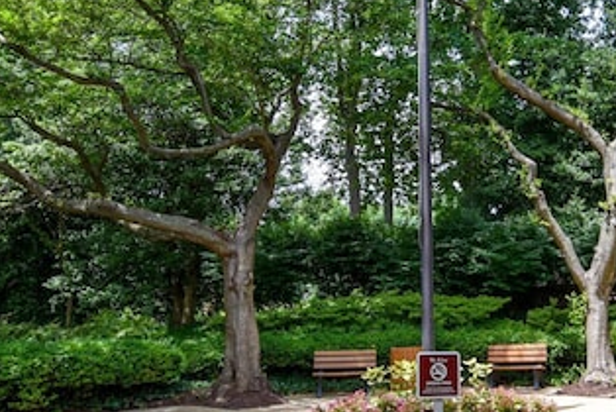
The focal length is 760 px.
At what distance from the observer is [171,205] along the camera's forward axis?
1879 cm

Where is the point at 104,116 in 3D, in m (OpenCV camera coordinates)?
(-3.96, -1.80, 15.60)

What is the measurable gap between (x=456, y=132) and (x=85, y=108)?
852 cm

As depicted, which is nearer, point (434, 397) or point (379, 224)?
point (434, 397)

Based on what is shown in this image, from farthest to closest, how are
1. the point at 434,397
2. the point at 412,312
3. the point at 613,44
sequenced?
the point at 613,44 > the point at 412,312 > the point at 434,397

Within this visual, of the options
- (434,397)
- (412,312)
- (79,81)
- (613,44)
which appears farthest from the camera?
(613,44)

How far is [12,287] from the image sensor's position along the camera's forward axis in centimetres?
2076

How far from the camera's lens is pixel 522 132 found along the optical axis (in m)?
20.0

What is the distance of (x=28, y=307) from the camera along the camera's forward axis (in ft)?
67.7

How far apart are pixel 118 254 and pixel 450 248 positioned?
311 inches

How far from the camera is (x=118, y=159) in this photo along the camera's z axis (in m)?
19.1

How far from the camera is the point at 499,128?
14564mm

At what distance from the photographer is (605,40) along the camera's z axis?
20.7 meters

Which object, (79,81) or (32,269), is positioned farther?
(32,269)

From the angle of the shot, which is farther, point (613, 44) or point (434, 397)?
point (613, 44)

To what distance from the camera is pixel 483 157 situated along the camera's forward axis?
20173mm

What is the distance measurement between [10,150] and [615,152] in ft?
43.7

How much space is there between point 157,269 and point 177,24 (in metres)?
7.54

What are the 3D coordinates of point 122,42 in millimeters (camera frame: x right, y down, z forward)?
(-3592, -3243, 15303)

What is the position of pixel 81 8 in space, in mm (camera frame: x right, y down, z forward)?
(-3782, -3355, 13214)

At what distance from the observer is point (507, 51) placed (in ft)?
46.9

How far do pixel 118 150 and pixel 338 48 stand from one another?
6967mm

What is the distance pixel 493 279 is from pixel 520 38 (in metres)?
5.96
